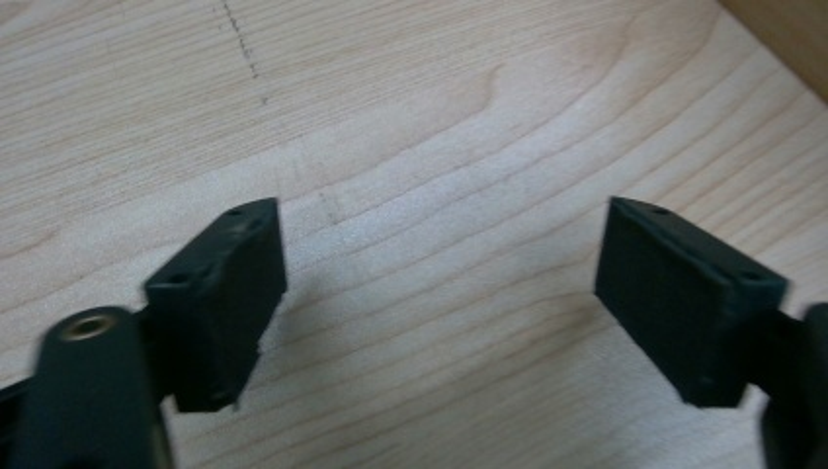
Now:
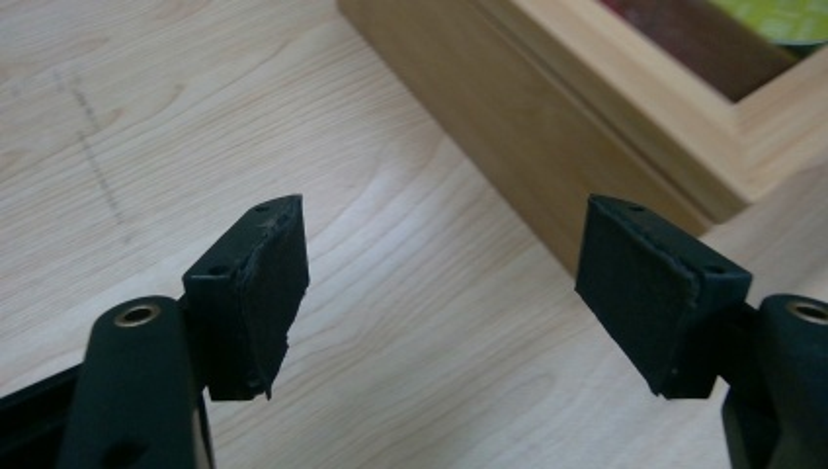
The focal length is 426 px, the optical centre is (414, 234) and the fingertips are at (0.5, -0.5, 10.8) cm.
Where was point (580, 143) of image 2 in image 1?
out of view
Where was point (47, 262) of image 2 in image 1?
[157, 116]
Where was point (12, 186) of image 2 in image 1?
[119, 15]
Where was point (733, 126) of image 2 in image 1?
out of view
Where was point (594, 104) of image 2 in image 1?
out of view
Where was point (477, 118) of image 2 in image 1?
out of view
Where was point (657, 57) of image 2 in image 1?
out of view
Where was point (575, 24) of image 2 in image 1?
out of view
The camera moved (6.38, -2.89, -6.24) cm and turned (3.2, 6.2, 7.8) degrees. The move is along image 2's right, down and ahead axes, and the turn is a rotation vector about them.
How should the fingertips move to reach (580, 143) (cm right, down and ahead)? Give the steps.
Match in image 1: out of view, so can't triangulate
Depth ≈ 14.4 cm
Right of the camera = (x - centre x) × depth / focal length = (580 - 414) × 14.4 / 426 = 5.6 cm
Down from the camera = (y - centre y) × depth / focal length = (143 - 234) × 14.4 / 426 = -3.1 cm
From the fingertips = (right, down, depth) - fingertips = (5.6, -3.1, 14.4) - (0.5, -0.5, 10.8) = (5.1, -2.6, 3.6) cm
Would closing now pinch that exact spot? no
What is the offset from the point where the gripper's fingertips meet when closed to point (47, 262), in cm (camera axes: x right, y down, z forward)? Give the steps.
Match in image 1: (157, 116)
Lens distortion: small
Corrected for the turn = (157, 116) rotated by (-3.2, -6.2, -7.8) degrees = (80, 174)
Disparity in y = 174 - 262 = -88 px
Pixels from centre = 174 - 234 = -60 px
Depth = (focal length × move down - pixels from centre × move ahead) / disparity = (426 × (-2.89) - (-60) × (-6.24)) / (-88) = (-1231.14 - 374.4) / (-88) = -1605.54 / (-88) = 18.2 cm
Right of the camera ≈ -15.9 cm
Down from the camera ≈ 1.2 cm
From the fingertips = (right, down, depth) - fingertips = (-15.9, 1.2, 18.2) - (0.5, -0.5, 10.8) = (-16.4, 1.7, 7.4) cm
Would closing now pinch that exact spot? no
